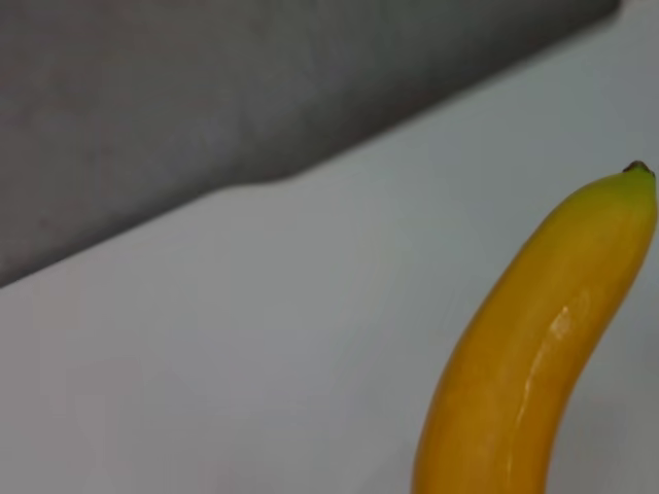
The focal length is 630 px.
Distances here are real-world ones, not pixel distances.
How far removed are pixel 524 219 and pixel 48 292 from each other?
0.268 m

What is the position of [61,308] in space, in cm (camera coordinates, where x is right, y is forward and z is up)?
(-14.5, 35.0, -3.2)

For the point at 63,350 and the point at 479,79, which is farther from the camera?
the point at 479,79

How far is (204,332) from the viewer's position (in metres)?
0.319

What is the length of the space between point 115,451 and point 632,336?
0.234m

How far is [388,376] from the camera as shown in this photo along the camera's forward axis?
11.22 inches

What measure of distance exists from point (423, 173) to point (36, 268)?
0.779ft

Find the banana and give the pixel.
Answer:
[530, 351]

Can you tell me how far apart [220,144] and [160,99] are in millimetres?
47

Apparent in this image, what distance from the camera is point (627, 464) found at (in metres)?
0.242

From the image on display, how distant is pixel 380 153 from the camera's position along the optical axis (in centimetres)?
39.0

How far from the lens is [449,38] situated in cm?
39.9

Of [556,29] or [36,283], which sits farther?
[556,29]

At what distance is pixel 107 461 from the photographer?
27.7 centimetres

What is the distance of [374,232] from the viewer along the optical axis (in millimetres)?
348

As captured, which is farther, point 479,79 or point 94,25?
point 479,79

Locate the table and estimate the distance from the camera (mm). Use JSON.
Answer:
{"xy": [258, 341], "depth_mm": 310}

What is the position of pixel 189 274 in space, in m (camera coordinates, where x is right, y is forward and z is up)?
(-0.074, 0.350, -0.014)

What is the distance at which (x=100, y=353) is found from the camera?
321 mm
